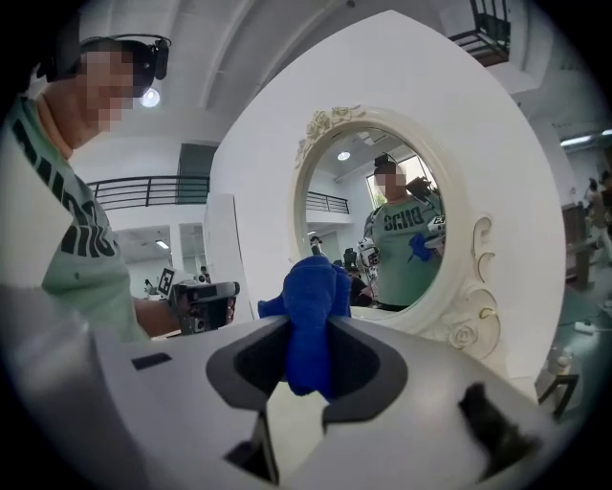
What is the depth value of the small bunched blue cloth at (311, 317)? Tell me briefly.

Roughly 9.5 centimetres.

Can you estimate how far the small bunched blue cloth at (311, 317) is from the spot at (284, 154)? Tell me briefly.

Approximately 71.7 centimetres.

How far away from the viewer does the spot at (204, 145) sit? Tell me briefly.

Roughly 309.3 centimetres.

The spot at (245, 120) is how far from the camera? Tell me briefly.

Roughly 102.4 centimetres from the viewpoint.

The spot at (219, 210) or the spot at (284, 154), which one's closer? Answer in a sentence.

The nearer one is the spot at (284, 154).

Quick one: depth of the spot at (175, 218)? Tell me briefly.

Looks like 249.5 centimetres.

Report the depth value at the spot at (305, 301). Answer in a sentence.

The depth is 9.8 centimetres.

